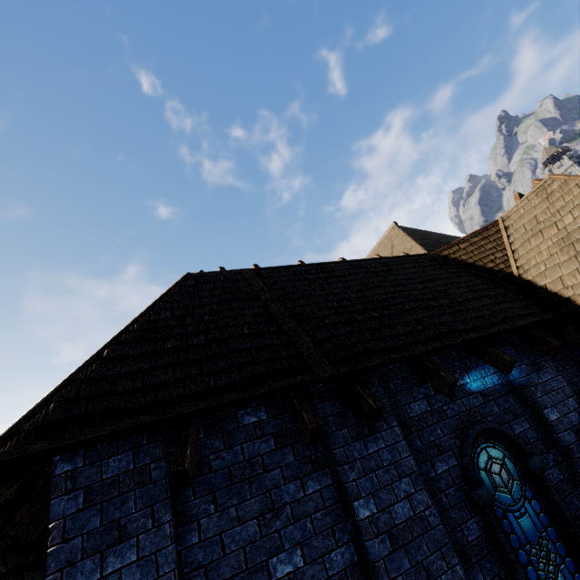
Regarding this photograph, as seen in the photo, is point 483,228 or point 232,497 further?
point 483,228

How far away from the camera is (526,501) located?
13.7 ft

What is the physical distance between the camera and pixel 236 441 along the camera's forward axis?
11.6ft

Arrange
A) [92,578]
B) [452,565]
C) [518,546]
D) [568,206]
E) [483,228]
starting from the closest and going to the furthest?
[92,578] → [452,565] → [518,546] → [568,206] → [483,228]

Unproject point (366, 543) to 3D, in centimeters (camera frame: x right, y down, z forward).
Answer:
(84, 279, 319)

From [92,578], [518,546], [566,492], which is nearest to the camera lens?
[92,578]

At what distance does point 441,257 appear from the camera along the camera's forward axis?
8727 millimetres

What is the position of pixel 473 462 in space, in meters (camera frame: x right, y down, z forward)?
(2.69, 2.53, 4.25)

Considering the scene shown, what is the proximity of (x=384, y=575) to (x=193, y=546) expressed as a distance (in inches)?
79.5

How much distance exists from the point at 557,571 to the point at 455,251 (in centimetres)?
709

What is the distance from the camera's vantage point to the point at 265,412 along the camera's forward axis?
3789mm

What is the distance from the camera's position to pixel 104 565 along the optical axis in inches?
100

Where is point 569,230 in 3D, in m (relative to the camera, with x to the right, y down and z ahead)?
(6.09, -1.29, 6.31)

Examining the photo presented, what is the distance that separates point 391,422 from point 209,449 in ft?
7.86

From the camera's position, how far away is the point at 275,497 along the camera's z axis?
131 inches

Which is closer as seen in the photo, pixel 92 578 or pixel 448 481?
pixel 92 578

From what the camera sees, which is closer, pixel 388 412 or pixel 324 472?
pixel 324 472

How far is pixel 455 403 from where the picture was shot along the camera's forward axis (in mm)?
4680

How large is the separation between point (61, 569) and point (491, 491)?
5.08 meters

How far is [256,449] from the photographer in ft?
11.6

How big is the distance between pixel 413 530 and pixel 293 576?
1452 mm

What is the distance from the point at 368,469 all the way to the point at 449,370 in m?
2.45

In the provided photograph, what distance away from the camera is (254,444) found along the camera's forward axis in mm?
3557
